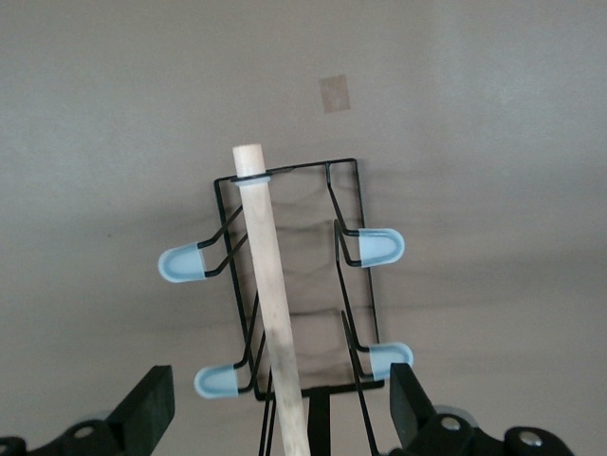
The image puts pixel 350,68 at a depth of 13 in.
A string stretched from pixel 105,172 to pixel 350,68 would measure 10 in.
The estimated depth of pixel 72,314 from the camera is 15 in.
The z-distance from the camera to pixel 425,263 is 14 in.
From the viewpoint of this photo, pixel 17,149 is 13 in away.
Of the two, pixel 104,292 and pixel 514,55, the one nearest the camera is pixel 514,55.
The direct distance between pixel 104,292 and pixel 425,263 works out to 12 in.
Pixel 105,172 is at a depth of 14 in.
